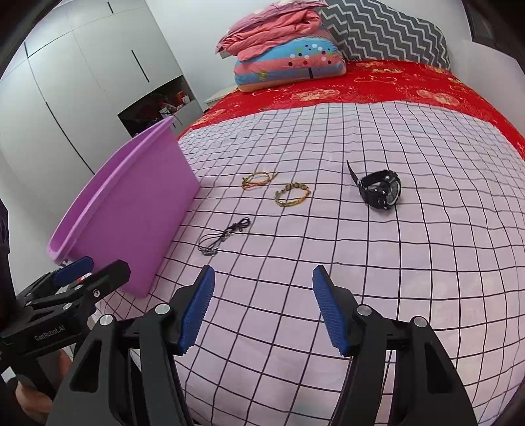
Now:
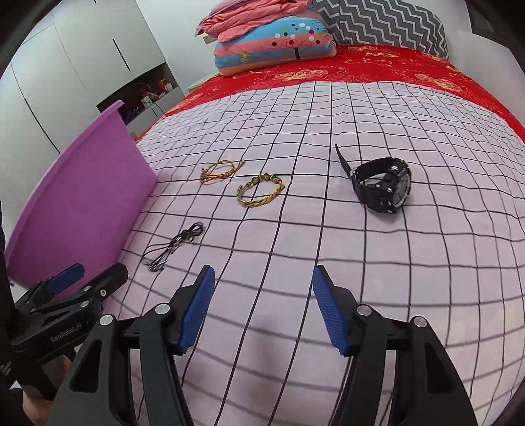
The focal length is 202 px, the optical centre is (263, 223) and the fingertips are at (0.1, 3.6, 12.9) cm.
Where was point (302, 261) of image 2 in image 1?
[326, 241]
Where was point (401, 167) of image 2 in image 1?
[392, 176]
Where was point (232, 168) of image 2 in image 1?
[268, 178]
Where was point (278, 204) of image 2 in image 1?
[307, 204]
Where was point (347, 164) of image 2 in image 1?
[355, 175]
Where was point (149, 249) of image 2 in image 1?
[203, 238]
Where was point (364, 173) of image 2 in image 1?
[367, 182]
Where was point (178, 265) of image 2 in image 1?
[230, 250]
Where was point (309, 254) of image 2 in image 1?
[330, 237]
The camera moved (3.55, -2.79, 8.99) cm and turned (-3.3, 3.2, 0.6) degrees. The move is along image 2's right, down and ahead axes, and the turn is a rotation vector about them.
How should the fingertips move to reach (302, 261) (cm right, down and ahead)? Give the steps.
In image 1: (326, 241)
Lens distortion: small
With the camera's turn undone = (326, 241) rotated by (3.3, -3.2, -0.6) degrees = (314, 229)
Disparity in y = 229 - 261 = -32 px
Pixels from centre = 229 - 223 = 6 px
Depth = (focal length * move down - pixels from centre * move ahead) / disparity = (202 * (-2.79) - 6 * 8.99) / (-32) = (-563.58 - 53.94) / (-32) = -617.52 / (-32) = 19.3 cm
Right of the camera = (x - centre x) * depth / focal length = (302 - 263) * 19.3 / 202 = 3.7 cm
Down from the camera = (y - centre y) * depth / focal length = (261 - 223) * 19.3 / 202 = 3.6 cm
Offset = (right, down, depth) - fingertips = (3.7, 3.6, 19.3) - (0.1, 3.6, 12.9) = (3.6, 0.0, 6.4) cm
Would closing now pinch that exact spot? no
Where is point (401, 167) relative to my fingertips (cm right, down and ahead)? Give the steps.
In image 1: (392, 176)
Lens distortion: too large to triangulate
Depth ~ 16.1 cm
Right of the camera ~ 13.7 cm
Down from the camera ~ -5.6 cm
Offset = (right, down, depth) - fingertips = (13.7, -5.6, 16.1) - (0.1, 3.6, 12.9) = (13.6, -9.2, 3.2) cm
Would closing now pinch that exact spot? no
